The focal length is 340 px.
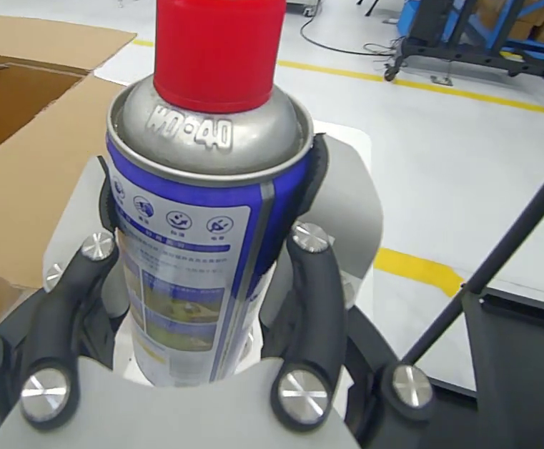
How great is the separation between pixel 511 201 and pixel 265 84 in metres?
1.78

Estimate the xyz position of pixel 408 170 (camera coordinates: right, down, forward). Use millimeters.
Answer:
(592, -242, 1615)

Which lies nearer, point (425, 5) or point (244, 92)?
point (244, 92)

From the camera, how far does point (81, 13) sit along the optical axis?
2.54 m

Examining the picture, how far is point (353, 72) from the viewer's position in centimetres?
226.3

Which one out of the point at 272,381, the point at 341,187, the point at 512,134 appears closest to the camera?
the point at 272,381

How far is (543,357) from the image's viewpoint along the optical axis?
0.62 meters

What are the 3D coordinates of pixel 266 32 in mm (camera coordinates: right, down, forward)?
(-1, -44, 74)

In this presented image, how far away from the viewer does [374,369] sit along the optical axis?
0.276ft

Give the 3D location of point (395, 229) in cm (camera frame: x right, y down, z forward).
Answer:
(44.0, 1.0, 136.6)

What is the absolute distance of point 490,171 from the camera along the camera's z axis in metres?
1.70

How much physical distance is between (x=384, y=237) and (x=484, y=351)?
74.3cm

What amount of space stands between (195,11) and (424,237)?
55.25 inches

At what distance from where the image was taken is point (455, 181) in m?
1.61

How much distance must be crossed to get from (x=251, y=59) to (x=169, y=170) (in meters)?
0.03

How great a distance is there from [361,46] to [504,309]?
2514mm

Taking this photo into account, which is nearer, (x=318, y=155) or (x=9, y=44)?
(x=318, y=155)

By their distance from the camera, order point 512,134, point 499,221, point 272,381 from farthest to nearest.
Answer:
point 512,134, point 499,221, point 272,381

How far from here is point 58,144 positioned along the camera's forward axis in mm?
246

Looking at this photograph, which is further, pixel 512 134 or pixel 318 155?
pixel 512 134

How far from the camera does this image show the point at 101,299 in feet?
0.27

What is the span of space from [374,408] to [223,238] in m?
0.05

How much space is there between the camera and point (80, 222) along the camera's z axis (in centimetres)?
8.9
